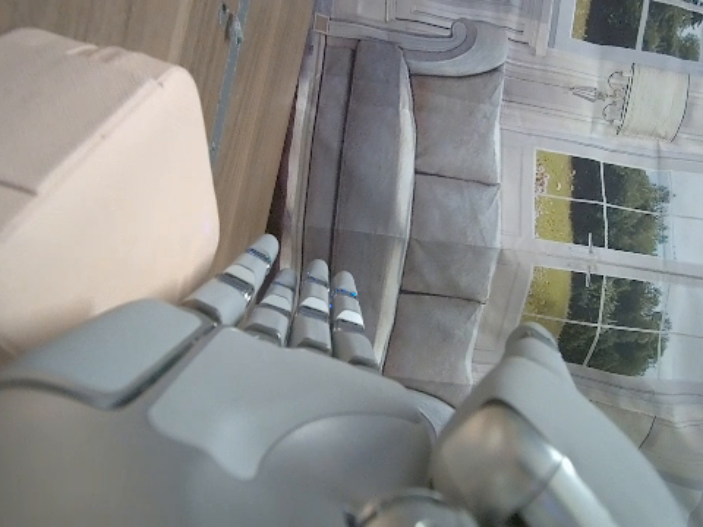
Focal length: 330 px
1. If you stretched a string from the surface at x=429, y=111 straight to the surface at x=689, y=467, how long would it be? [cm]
Roughly 76.7 centimeters in a straight line.
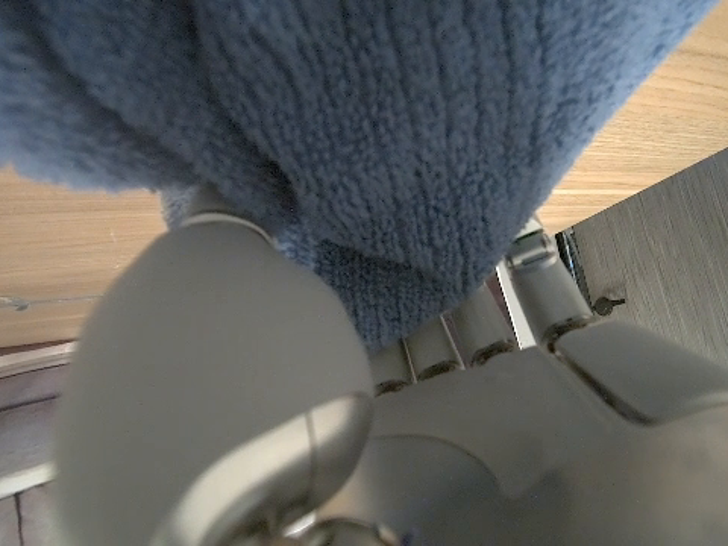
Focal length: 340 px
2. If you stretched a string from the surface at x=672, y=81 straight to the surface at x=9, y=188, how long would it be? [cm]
Roughly 38.2 centimeters in a straight line.
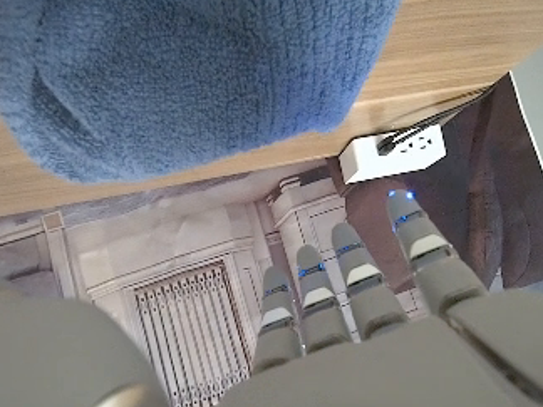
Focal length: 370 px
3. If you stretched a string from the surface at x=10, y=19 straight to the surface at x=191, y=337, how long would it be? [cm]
Roughly 46.4 centimeters in a straight line.
